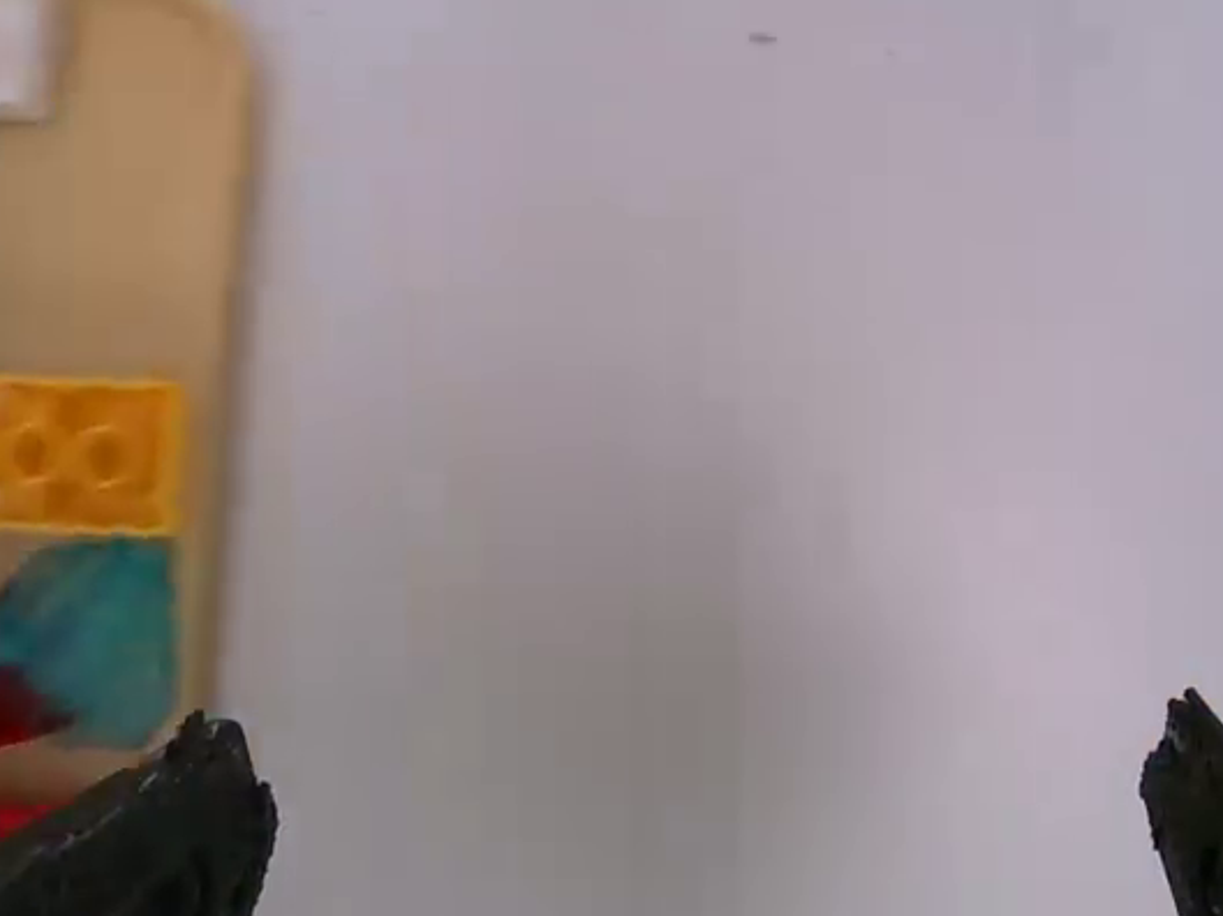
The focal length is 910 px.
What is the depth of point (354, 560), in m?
0.202
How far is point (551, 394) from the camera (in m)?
0.204
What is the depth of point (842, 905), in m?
0.189
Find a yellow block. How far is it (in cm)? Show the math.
Location: (56, 456)
Edge pixels: (49, 530), (55, 380)
Size in the image = √((55 - 49)² + (530 - 380)²) = 150 px
True size ≈ 3.1 cm
Distance from the camera = focal length × true size / size in the image = 910 × 3.1 / 150 = 18.8 cm
